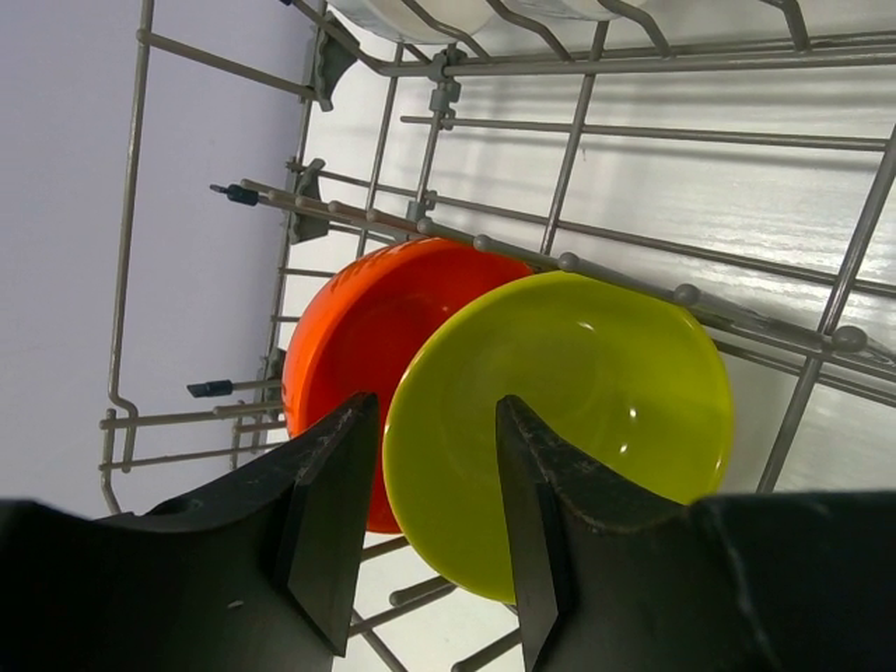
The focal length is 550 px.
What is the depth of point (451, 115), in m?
0.284
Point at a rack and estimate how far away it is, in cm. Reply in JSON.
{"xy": [835, 356], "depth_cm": 17.0}
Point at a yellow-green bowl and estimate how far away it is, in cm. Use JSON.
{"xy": [618, 367], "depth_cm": 19.9}
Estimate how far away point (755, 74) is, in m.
0.207
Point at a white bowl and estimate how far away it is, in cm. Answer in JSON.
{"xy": [389, 20], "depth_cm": 21.4}
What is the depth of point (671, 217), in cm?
23.2
